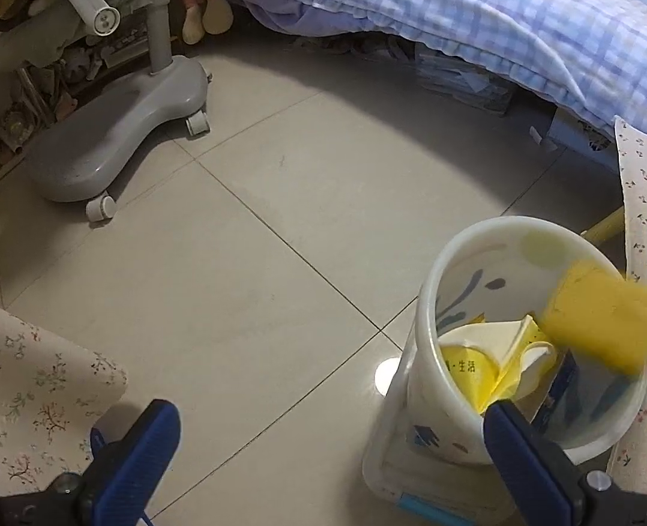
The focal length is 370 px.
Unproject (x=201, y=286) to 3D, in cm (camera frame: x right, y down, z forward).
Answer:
(-20.8, 3.8, 60.7)

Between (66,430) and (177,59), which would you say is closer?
(66,430)

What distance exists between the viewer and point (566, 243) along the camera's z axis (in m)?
0.25

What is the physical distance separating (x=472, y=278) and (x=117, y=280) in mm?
614

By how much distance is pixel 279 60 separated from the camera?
108.0 centimetres

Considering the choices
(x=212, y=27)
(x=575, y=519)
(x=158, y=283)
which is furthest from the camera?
(x=212, y=27)

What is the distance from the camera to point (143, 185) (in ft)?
2.54

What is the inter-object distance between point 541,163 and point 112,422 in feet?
3.35

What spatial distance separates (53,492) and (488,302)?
36.7 cm

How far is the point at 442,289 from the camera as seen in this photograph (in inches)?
11.14

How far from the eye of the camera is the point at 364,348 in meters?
0.53

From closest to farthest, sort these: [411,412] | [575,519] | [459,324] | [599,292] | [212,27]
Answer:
[575,519] < [599,292] < [411,412] < [459,324] < [212,27]

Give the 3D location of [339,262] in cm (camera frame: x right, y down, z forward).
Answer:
(2.6, -0.1, 61.7)

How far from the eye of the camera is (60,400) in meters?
0.32

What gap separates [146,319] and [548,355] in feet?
1.93

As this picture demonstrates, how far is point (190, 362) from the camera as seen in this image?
53.1 centimetres

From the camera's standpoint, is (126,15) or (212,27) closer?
(126,15)

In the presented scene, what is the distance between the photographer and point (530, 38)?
18.12 inches

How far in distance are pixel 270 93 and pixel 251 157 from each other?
284 mm

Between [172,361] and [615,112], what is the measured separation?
81.2cm

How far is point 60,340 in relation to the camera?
31.5 cm

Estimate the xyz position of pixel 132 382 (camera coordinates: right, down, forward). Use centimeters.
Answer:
(-30.9, 18.4, 51.5)

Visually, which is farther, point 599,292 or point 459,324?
point 459,324
